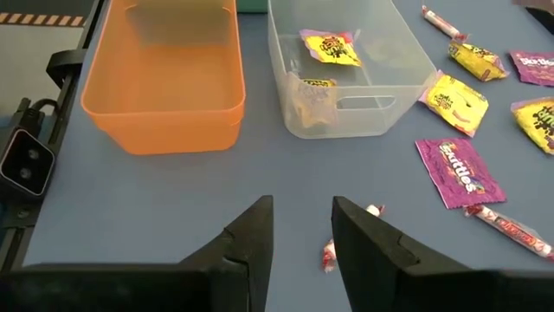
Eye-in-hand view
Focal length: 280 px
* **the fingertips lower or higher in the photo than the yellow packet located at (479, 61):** Lower.
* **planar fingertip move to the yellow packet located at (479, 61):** Right by 26.3 centimeters; up by 4.6 centimeters.
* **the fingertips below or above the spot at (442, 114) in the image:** Below.
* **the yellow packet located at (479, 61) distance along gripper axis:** 30.5 centimeters.
